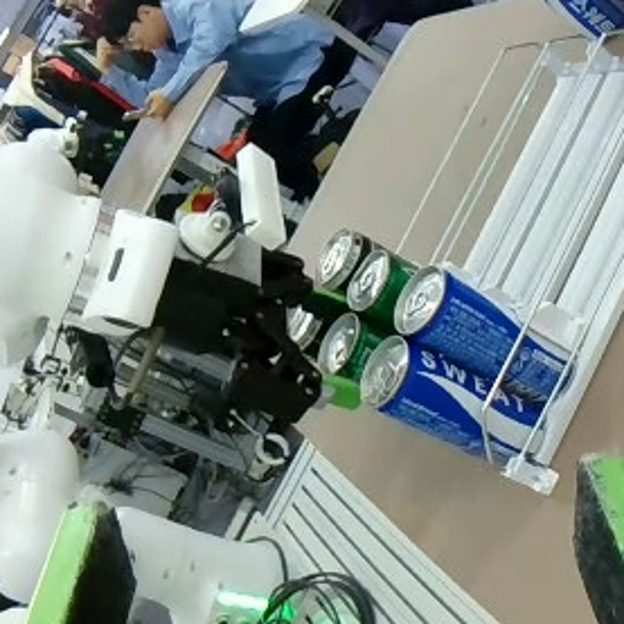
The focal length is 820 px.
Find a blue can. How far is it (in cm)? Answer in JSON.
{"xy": [415, 388], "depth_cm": 53.3}
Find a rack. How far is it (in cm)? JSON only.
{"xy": [550, 233], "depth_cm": 69.9}
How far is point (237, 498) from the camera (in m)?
2.990
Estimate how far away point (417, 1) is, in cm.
300.7
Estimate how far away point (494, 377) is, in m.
0.566
